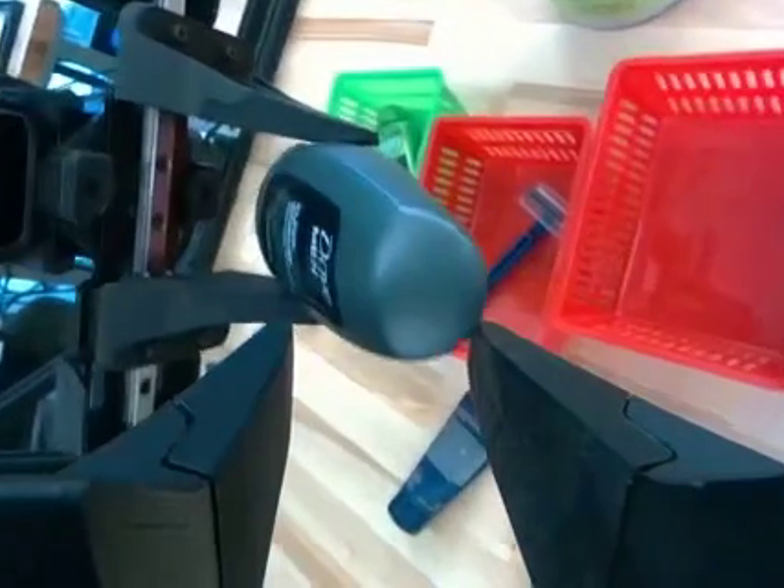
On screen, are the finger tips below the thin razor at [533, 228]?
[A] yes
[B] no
[A] yes

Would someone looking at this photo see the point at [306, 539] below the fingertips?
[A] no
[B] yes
[B] yes

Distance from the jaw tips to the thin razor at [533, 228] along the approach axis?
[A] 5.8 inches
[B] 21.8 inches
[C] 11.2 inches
[C] 11.2 inches

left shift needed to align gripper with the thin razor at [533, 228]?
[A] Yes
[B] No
[B] No

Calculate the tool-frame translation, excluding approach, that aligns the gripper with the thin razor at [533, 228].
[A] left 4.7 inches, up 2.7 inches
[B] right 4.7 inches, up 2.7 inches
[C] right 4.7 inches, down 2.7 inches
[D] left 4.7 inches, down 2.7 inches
[C] right 4.7 inches, down 2.7 inches

